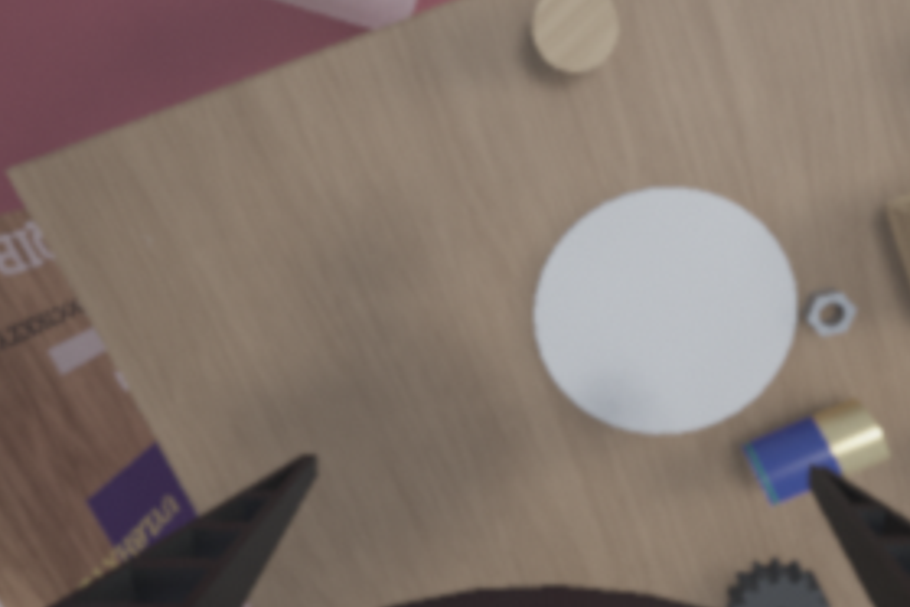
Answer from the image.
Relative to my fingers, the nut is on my right.
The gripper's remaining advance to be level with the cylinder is 0.10 m.
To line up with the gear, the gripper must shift right.
